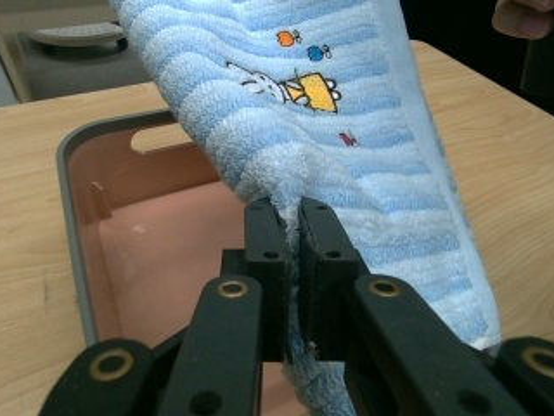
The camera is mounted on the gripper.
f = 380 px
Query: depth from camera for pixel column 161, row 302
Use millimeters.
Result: 278 mm.
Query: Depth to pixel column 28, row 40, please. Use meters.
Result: Somewhere near 1.695 m.
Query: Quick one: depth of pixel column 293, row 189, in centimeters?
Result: Estimated at 10.8 cm.
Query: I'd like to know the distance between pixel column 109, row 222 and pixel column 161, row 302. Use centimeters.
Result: Approximately 9.4 cm.
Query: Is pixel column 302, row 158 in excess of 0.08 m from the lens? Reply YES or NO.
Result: YES
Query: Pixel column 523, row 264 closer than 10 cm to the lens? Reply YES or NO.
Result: NO
